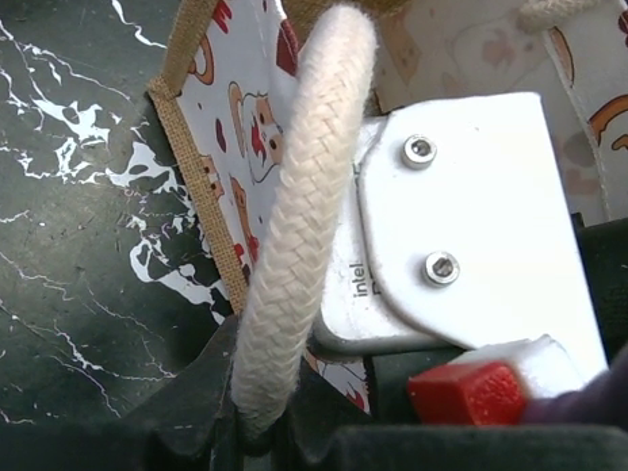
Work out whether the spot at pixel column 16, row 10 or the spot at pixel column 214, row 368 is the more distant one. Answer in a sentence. The spot at pixel column 16, row 10 is deeper.
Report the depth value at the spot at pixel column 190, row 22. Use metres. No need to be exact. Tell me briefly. About 0.20 m from the camera.
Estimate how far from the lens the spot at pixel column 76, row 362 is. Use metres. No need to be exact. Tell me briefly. Roughly 0.25 m from the viewpoint.
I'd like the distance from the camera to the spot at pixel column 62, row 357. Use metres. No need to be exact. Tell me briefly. Approximately 0.25 m.
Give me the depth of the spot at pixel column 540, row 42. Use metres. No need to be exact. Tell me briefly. Roughly 0.22 m from the viewpoint.
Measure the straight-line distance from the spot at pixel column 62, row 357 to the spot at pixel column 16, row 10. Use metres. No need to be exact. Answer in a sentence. They're about 0.18 m apart.
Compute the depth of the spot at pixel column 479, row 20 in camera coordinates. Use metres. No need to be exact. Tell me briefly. Somewhere near 0.23 m.
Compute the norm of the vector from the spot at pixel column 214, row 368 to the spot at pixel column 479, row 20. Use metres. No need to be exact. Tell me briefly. Roughly 0.20 m.
